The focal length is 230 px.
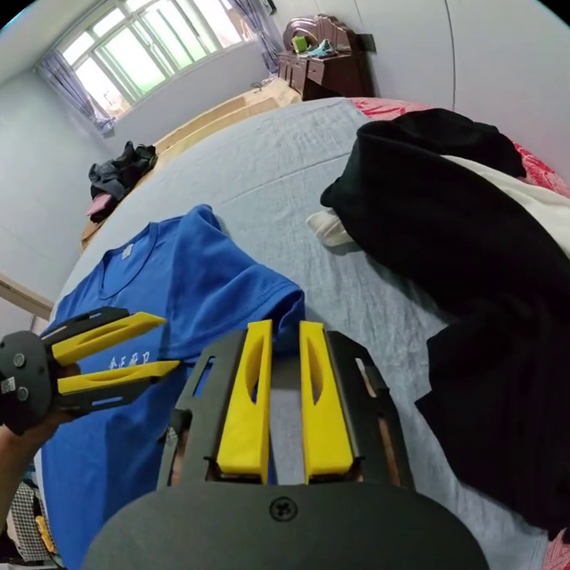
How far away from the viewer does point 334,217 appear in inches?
9.16

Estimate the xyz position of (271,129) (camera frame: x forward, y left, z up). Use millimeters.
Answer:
(492, 31, 371)

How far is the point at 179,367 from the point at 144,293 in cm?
16.7

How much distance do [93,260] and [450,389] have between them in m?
0.778

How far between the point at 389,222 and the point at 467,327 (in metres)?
0.092

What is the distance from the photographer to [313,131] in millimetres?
420

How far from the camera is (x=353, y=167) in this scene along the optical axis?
189 millimetres

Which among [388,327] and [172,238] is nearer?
[388,327]

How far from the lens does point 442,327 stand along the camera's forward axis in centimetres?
16.7

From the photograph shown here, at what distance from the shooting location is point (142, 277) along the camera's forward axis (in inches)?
13.95

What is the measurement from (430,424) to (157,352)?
0.982 ft

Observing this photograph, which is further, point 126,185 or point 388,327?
point 126,185

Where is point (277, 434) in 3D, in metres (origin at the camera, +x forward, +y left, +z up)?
(0.165, 0.007, -0.124)

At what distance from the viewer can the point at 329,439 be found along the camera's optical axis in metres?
0.058

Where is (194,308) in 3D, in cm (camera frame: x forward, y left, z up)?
(25.5, 10.5, -2.5)

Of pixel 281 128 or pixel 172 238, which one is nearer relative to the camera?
pixel 172 238

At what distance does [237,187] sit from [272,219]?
0.442ft

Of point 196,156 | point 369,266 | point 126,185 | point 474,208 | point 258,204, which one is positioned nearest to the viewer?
point 474,208

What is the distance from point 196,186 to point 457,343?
1.679 ft

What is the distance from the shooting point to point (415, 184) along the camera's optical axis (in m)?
0.133

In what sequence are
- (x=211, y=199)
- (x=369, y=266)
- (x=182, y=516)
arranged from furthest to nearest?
1. (x=211, y=199)
2. (x=369, y=266)
3. (x=182, y=516)

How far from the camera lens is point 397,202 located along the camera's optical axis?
0.148 metres

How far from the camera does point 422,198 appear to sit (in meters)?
0.133
